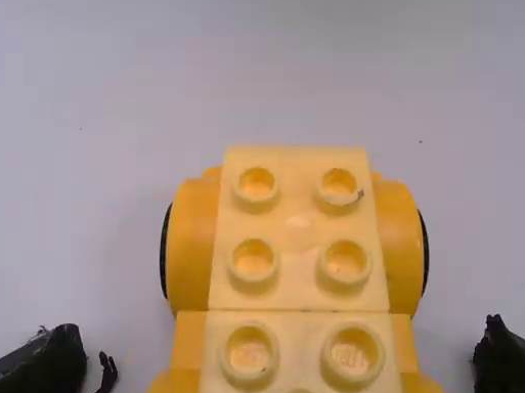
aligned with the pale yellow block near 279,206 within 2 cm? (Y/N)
N
